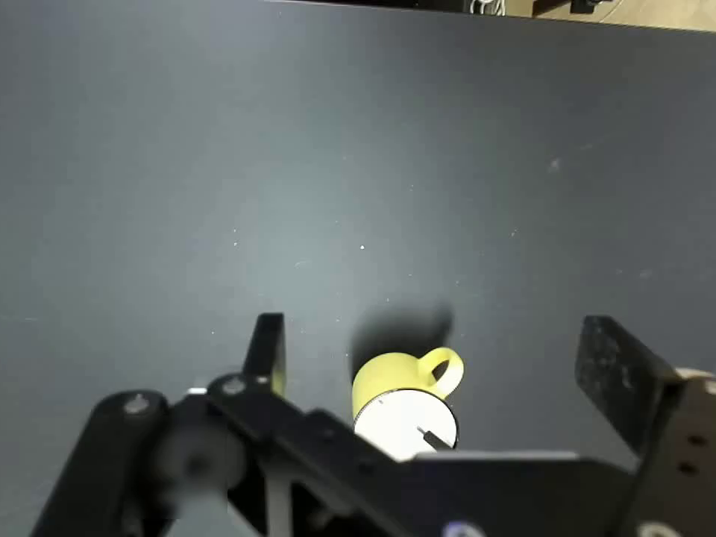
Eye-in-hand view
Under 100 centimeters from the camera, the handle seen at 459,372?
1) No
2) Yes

2)

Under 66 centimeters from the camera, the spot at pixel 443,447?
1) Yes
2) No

1)

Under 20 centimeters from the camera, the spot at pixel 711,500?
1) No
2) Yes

2)

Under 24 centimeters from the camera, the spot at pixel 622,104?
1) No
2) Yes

1)

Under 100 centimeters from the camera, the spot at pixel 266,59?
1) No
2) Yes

2)

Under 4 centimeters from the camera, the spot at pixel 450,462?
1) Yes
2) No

2)

